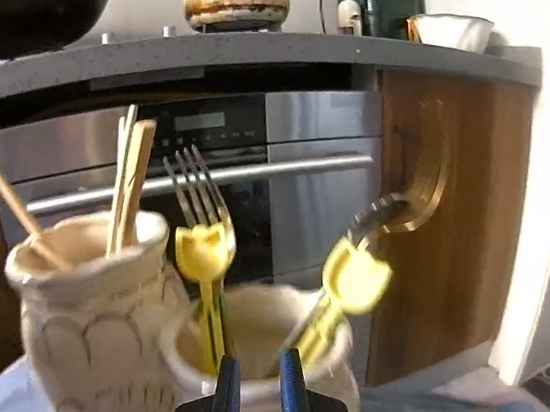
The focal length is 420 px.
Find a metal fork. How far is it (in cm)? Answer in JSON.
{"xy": [207, 243], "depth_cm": 19.1}
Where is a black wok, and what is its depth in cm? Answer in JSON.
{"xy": [25, 10], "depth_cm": 51.1}
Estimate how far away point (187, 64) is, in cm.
47.8
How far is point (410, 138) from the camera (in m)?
0.665
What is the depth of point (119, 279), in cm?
16.6
